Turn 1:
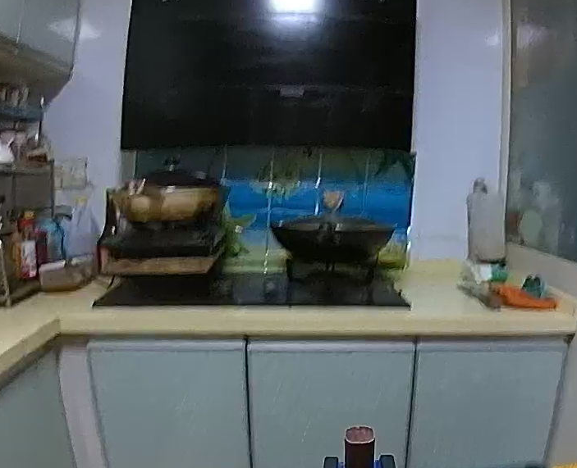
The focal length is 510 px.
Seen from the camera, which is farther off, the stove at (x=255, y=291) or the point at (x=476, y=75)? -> the point at (x=476, y=75)
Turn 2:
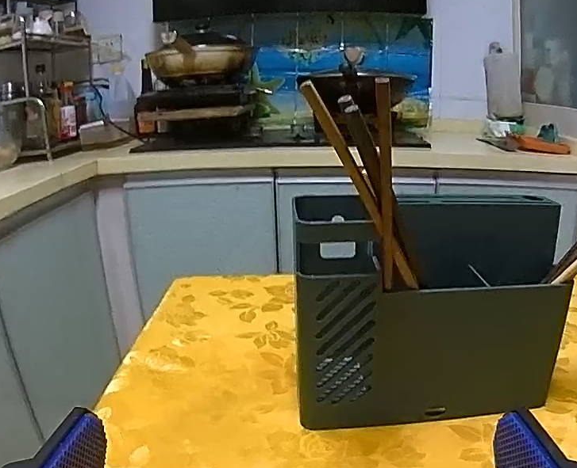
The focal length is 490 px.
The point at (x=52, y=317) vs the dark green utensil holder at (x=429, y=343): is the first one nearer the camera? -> no
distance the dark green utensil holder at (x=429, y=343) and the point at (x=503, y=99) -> 134 centimeters
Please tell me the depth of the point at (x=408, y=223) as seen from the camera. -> 35 centimeters
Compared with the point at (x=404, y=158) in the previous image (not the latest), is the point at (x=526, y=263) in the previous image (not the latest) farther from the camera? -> no
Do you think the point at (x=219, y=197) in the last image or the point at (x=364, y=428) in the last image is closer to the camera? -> the point at (x=364, y=428) in the last image
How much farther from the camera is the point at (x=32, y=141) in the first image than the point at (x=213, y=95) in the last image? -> 21 centimeters
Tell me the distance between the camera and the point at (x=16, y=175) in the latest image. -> 102 centimeters
